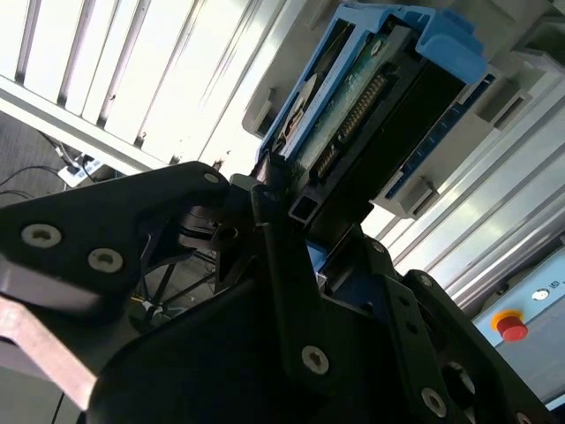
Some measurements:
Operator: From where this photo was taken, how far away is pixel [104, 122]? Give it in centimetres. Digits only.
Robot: 35.2
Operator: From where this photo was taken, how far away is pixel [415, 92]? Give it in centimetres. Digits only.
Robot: 10.3
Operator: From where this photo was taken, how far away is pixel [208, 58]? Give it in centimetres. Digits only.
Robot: 31.5
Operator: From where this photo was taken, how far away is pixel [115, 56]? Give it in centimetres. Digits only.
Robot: 31.7
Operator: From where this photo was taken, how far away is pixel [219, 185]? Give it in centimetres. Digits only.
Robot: 10.9
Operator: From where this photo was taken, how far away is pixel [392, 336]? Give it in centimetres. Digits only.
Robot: 8.2
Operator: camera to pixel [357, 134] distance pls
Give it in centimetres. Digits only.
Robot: 11.2
